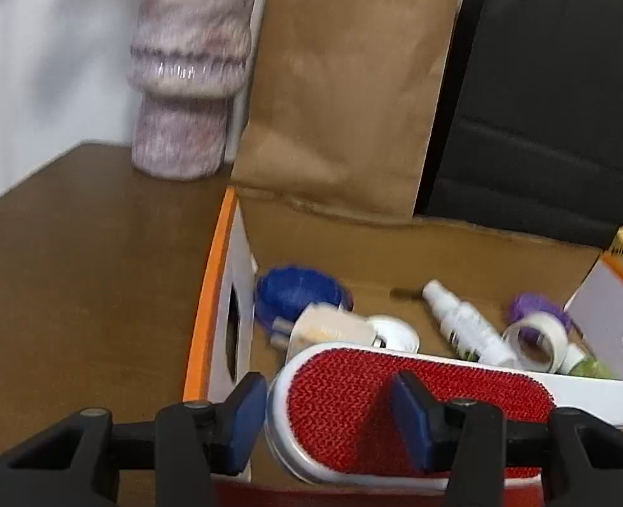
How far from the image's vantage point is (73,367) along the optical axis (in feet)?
0.792

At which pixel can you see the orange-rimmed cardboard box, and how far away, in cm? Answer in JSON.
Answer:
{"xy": [202, 325], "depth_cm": 19.0}

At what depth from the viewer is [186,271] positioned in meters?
0.350

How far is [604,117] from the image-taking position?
41.9 centimetres

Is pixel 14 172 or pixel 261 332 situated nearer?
pixel 261 332

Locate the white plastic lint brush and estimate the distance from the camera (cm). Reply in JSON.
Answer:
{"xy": [345, 409], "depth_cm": 14.3}

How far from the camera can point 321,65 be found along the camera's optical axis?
474mm

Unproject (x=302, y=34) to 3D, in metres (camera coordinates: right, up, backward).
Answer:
(-0.011, 0.233, -0.470)

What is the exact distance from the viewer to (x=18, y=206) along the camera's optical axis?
384 millimetres

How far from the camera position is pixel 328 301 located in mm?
307

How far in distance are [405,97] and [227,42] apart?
189 millimetres

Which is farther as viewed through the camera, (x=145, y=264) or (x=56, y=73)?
(x=56, y=73)

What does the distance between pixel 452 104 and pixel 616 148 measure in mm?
194

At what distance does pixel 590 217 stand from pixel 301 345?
15.63 inches

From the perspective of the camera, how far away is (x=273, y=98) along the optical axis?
0.502 m

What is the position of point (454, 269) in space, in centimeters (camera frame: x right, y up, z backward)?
(11.2, -1.2, -36.2)

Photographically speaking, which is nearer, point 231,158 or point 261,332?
point 261,332

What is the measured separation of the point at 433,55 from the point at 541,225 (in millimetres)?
217

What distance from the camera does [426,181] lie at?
19.68 inches
